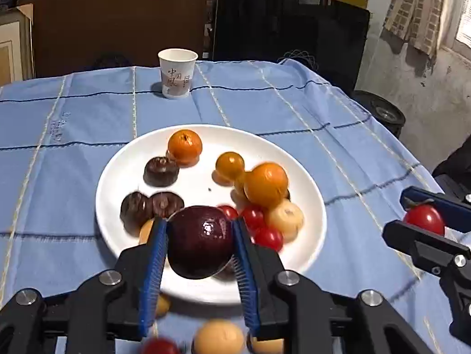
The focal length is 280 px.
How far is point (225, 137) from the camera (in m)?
0.396
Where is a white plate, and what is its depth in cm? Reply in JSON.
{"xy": [122, 176], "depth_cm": 31.9}
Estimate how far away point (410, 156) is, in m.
0.412
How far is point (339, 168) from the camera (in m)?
0.410
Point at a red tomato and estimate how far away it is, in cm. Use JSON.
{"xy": [424, 217], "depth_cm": 11.3}
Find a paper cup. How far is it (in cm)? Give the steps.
Pixel: (175, 61)
Endpoints: (160, 73), (193, 73)
Size in the image = 193 - 160 = 33 px
Actual size ≈ 5.9 cm
Distance = focal length × actual size / size in the image = 280 × 5.9 / 33 = 50.1 cm
